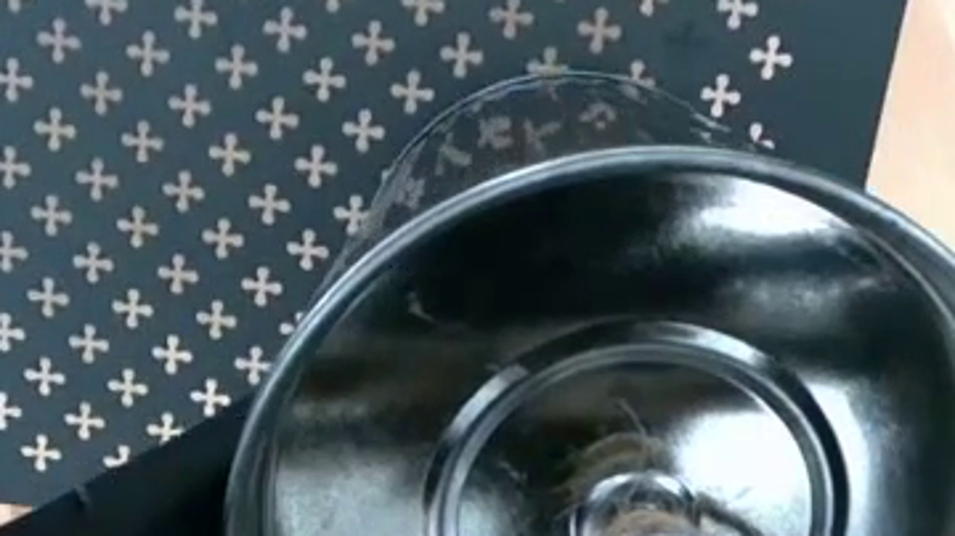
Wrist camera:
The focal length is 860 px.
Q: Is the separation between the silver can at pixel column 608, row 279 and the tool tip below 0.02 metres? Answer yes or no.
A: no
